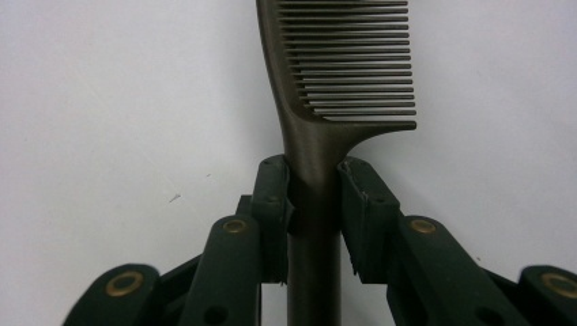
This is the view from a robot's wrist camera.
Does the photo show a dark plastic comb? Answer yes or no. yes
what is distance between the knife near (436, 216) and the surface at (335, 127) not in view
